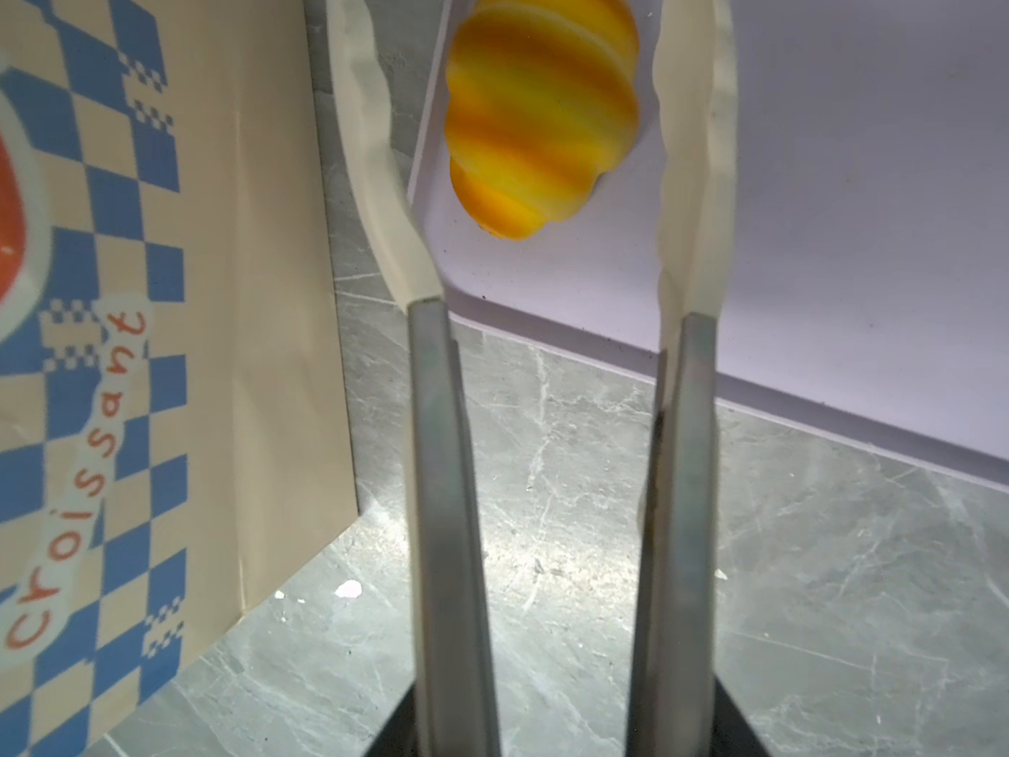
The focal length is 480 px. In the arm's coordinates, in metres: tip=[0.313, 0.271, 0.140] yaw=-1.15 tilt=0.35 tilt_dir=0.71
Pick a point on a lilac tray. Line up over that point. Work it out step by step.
Lilac tray: pixel (975, 292)
Where the gripper would land: (586, 475)
Error right in the image ≈ 0.154 m
Error up in the image ≈ 0.075 m
Image right, in the arm's axes = (cos(yaw), sin(yaw)) = (cos(-1.15), sin(-1.15)) = (0.408, -0.913)
Image up, in the arm's axes = (-sin(yaw), cos(yaw)) = (0.913, 0.408)
Move = error right × image right + error up × image up = 0.154 × (0.408, -0.913) + 0.075 × (0.913, 0.408) = (0.131, -0.110) m
Goal = tip + move = (0.313, 0.271) + (0.131, -0.110) = (0.444, 0.161) m
Distance to move = √(0.131² + (-0.110)²) = 0.171 m
Lined up before moving (within 0.02 m)? 0.171 ≥ 0.02, so no
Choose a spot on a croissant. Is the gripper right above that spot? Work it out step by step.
Croissant: pixel (542, 49)
Where the gripper would land: (586, 475)
Error right in the image ≈ -0.012 m
Error up in the image ≈ 0.141 m
Image right, in the arm's axes = (cos(yaw), sin(yaw)) = (cos(-1.15), sin(-1.15)) = (0.408, -0.913)
Image up, in the arm's axes = (-sin(yaw), cos(yaw)) = (0.913, 0.408)
Move = error right × image right + error up × image up = -0.012 × (0.408, -0.913) + 0.141 × (0.913, 0.408) = (0.124, 0.068) m
Goal = tip + move = (0.313, 0.271) + (0.124, 0.068) = (0.437, 0.339) m
Distance to move = √(0.124² + 0.068²) = 0.141 m
Lined up (within 0.02 m)? 0.141 ≥ 0.02, so no
